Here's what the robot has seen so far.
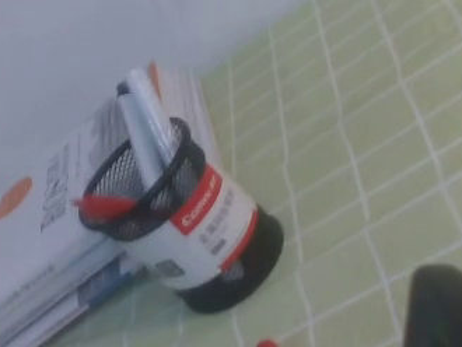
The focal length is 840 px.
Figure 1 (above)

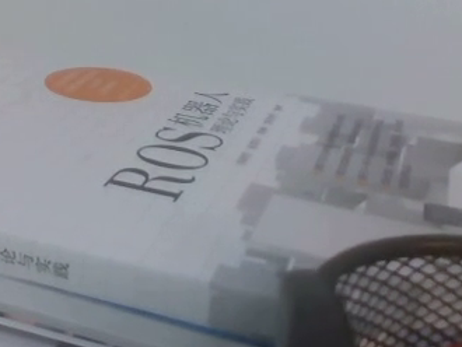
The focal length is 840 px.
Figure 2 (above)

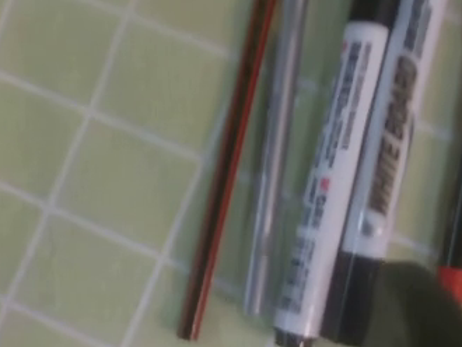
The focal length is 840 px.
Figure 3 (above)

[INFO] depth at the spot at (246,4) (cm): 31.0
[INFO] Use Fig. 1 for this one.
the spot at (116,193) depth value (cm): 54.3
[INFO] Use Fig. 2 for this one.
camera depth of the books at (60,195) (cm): 28.6
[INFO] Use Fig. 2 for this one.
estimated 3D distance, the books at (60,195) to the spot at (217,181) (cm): 5.9
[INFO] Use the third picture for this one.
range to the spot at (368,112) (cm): 28.9
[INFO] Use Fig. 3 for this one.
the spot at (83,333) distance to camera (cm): 30.7
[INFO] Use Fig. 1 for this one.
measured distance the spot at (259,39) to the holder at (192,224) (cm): 33.4
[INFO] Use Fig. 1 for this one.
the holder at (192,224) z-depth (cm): 49.1
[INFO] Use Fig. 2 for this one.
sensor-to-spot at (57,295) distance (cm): 26.2
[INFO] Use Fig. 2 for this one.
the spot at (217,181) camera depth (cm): 31.0
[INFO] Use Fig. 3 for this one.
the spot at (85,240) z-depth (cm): 31.0
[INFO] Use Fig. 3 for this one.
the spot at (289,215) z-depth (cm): 29.9
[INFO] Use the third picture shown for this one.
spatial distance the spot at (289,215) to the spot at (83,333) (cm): 8.7
